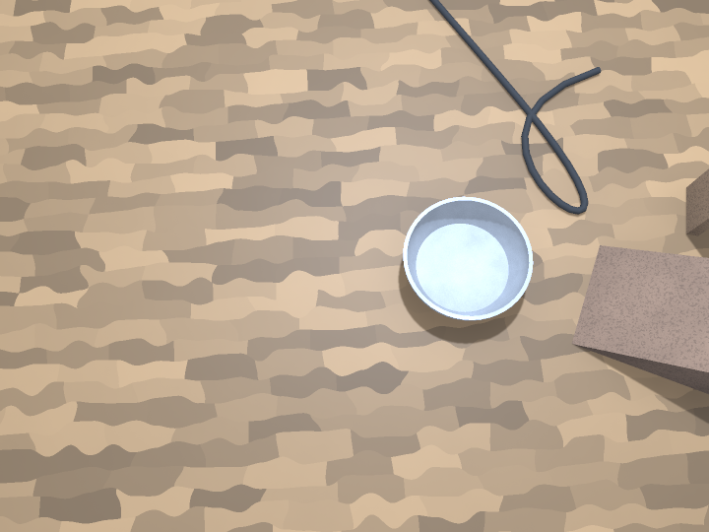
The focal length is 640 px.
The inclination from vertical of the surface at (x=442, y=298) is 90 degrees.
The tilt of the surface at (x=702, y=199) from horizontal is 90 degrees.
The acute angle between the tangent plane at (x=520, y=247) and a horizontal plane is 74 degrees.
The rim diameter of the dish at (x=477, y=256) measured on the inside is 102 mm.
